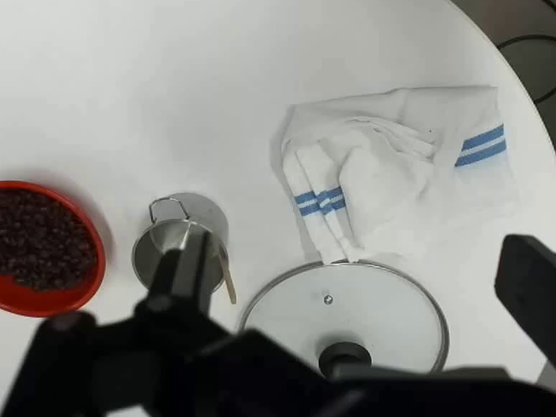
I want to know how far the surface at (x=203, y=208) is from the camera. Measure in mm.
~543 mm.

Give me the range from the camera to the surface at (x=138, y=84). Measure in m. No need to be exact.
~0.50 m.

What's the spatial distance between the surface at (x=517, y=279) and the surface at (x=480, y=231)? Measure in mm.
~443 mm.

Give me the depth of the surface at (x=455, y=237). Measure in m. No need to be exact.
~0.58 m.

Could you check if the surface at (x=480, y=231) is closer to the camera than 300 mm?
Nope.

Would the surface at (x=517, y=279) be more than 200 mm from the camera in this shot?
Nope.

